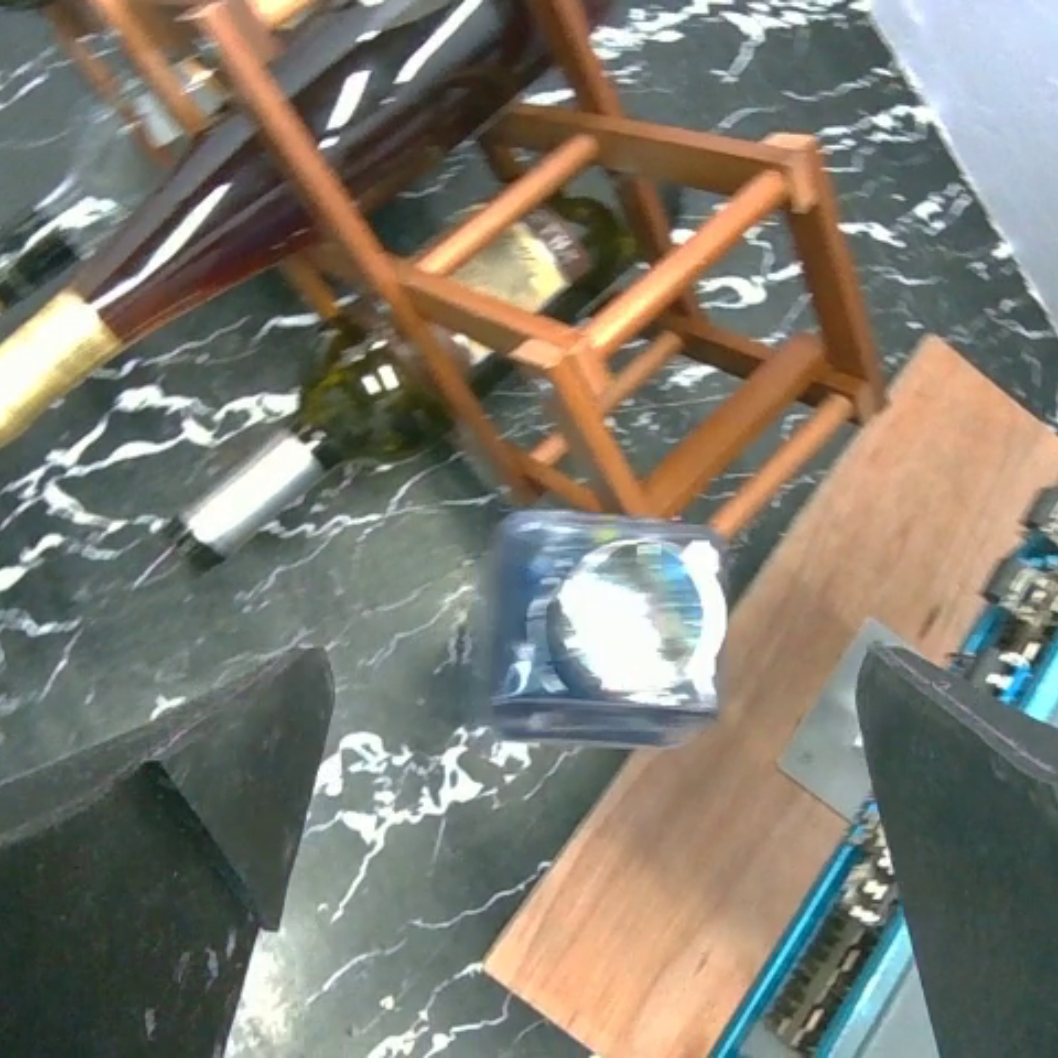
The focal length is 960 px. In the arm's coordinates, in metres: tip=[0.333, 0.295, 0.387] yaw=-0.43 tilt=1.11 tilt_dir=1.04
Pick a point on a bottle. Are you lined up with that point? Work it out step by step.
Bottle: at (430, 71)
Where the gripper would land, going straight down: (531, 693)
Error right in the image ≈ -0.028 m
Error up in the image ≈ 0.252 m
Image right, in the arm's axes = (cos(yaw), sin(yaw)) = (cos(-0.43), sin(-0.43)) = (0.909, -0.417)
Image up, in the arm's axes = (-sin(yaw), cos(yaw)) = (0.417, 0.909)
Move = error right * image right + error up * image up = -0.028 * (0.909, -0.417) + 0.252 * (0.417, 0.909) = (0.080, 0.241) m
Target = tip + move = (0.333, 0.295) + (0.080, 0.241) = (0.413, 0.536) m
Distance to move = sqrt(0.080^2 + 0.241^2) = 0.254 m
Lined up (within 0.02 m)? 0.254 >= 0.02, so no
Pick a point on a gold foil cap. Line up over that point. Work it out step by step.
Gold foil cap: at (62, 342)
Where the gripper would land, going straight down: (531, 693)
Error right in the image ≈ -0.160 m
Error up in the image ≈ 0.139 m
Image right, in the arm's axes = (cos(yaw), sin(yaw)) = (cos(-0.43), sin(-0.43)) = (0.909, -0.417)
Image up, in the arm's axes = (-sin(yaw), cos(yaw)) = (0.417, 0.909)
Move = error right * image right + error up * image up = -0.160 * (0.909, -0.417) + 0.139 * (0.417, 0.909) = (-0.087, 0.193) m
Target = tip + move = (0.333, 0.295) + (-0.087, 0.193) = (0.246, 0.488) m
Distance to move = sqrt((-0.087)^2 + 0.193^2) = 0.212 m
Lined up before moving (within 0.02 m)? 0.212 >= 0.02, so no
